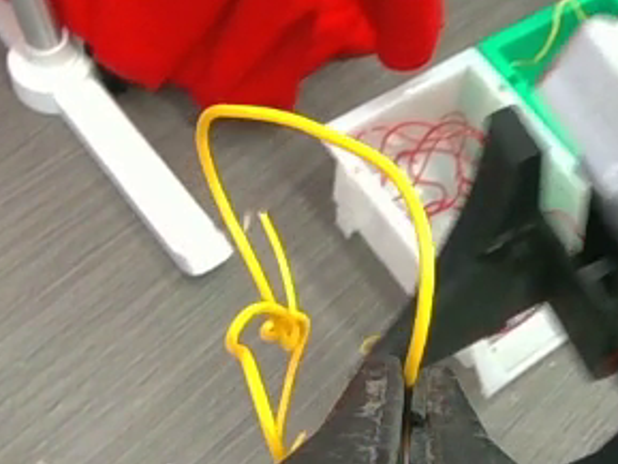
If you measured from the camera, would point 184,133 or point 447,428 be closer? Point 447,428.
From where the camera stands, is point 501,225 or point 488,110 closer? Point 501,225.
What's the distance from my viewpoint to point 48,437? 54.2 cm.
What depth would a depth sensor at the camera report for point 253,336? 57.4 cm.
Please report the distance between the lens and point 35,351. 56.5 cm.
